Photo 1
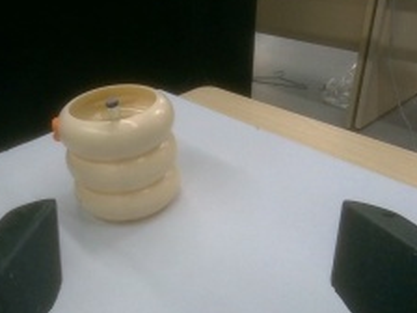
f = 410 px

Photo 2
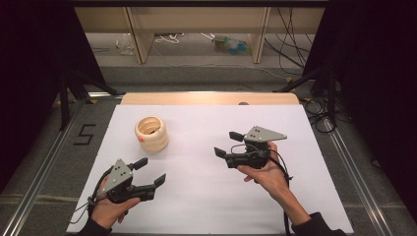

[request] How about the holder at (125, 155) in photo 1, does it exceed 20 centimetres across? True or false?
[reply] False
